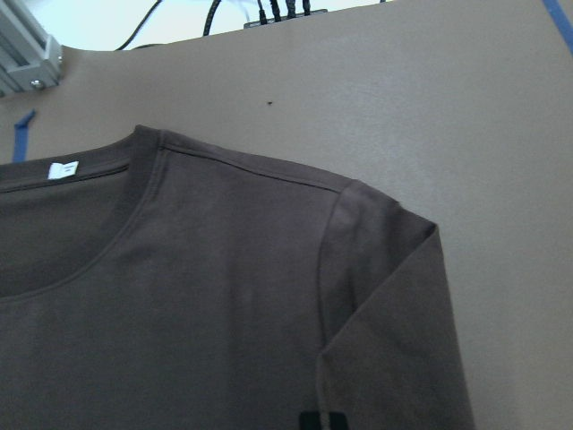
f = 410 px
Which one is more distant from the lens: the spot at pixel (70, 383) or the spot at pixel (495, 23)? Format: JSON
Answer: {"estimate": "spot at pixel (495, 23)"}
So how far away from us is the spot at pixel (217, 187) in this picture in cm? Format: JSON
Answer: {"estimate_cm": 27.1}
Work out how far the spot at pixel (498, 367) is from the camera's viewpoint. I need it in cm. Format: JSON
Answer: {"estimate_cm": 20.8}
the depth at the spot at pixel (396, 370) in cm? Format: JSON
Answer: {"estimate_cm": 20.1}
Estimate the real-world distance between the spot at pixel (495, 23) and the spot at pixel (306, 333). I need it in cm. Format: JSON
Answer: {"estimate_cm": 26.2}
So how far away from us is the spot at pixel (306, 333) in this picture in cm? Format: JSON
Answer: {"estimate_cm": 22.6}
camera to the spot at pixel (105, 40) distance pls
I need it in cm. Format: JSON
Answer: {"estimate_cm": 50.4}
